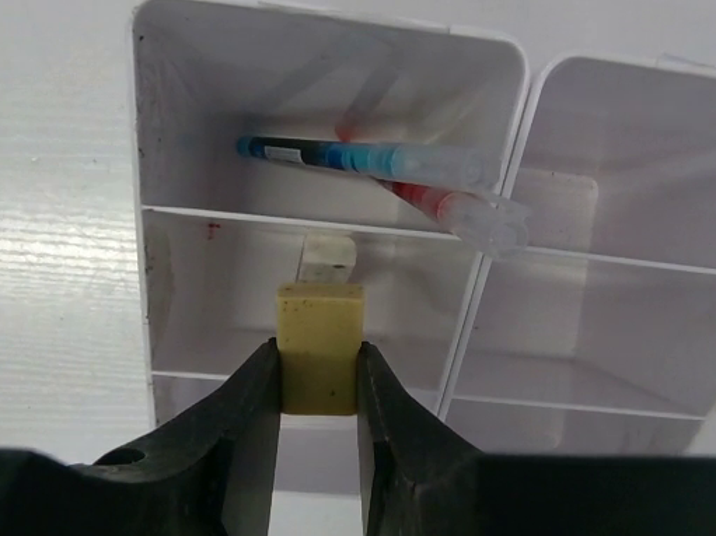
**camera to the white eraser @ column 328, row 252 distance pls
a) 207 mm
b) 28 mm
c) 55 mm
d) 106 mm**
a

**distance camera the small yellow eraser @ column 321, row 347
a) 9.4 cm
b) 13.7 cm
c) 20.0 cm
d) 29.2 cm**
b

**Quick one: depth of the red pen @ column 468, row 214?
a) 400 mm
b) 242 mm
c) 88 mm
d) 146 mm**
d

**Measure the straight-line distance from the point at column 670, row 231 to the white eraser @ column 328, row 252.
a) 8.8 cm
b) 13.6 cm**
b

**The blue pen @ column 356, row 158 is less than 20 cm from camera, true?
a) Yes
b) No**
a

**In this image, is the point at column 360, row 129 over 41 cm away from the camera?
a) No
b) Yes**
a

